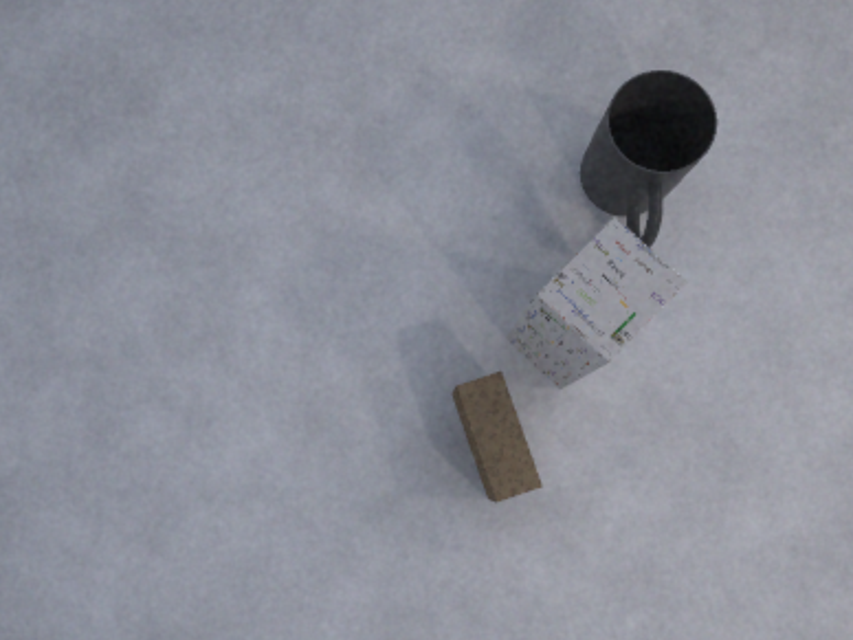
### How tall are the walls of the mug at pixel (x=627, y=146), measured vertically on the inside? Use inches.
3.8

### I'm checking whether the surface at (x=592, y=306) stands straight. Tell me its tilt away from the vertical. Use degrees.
90

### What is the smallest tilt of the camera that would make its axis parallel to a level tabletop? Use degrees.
79

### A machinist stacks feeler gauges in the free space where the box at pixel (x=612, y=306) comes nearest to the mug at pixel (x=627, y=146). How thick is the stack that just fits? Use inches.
1.5

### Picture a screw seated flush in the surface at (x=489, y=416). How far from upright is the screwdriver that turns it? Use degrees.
0

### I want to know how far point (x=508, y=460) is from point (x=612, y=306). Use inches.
5.6

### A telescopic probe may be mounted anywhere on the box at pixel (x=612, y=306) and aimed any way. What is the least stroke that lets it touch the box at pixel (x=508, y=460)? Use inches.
1.2

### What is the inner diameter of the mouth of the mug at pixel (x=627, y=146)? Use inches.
2.9

